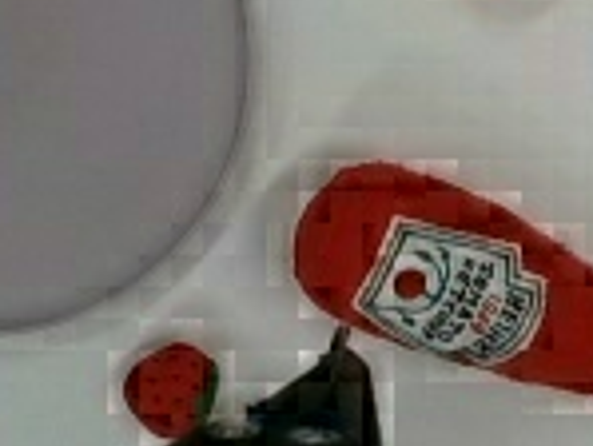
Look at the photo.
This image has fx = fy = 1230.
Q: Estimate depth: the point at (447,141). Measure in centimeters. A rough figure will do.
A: 56
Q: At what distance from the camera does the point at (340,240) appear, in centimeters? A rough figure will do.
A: 52
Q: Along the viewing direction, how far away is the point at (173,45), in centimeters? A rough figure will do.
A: 55
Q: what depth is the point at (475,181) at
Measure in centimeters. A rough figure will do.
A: 56
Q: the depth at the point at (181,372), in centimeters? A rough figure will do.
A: 55
